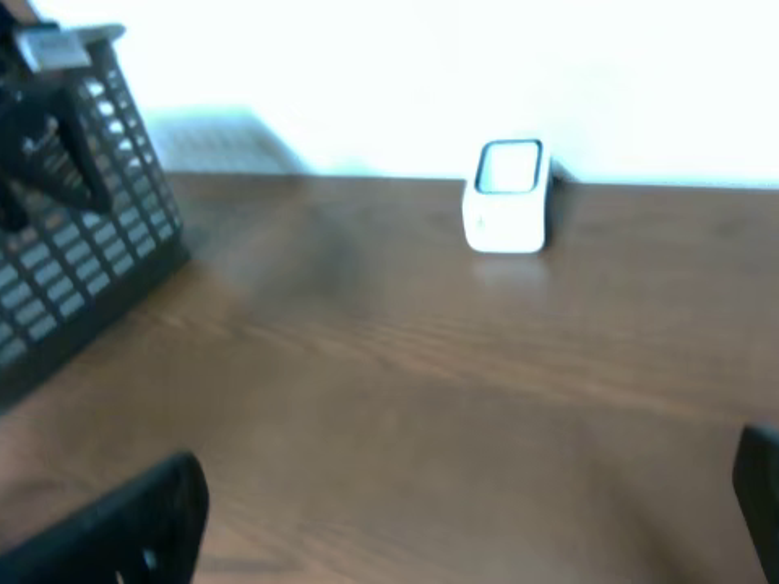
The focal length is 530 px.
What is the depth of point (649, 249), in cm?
55.5
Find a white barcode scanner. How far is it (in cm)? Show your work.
Location: (508, 185)
Endpoints: (507, 140), (507, 252)
Size in pixels = 252 - 140 = 112 px
Actual size ≈ 13.2 cm
Distance = focal length × actual size / size in pixels = 530 × 13.2 / 112 = 62.5 cm
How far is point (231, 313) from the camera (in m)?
0.598
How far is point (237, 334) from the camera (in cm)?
56.4
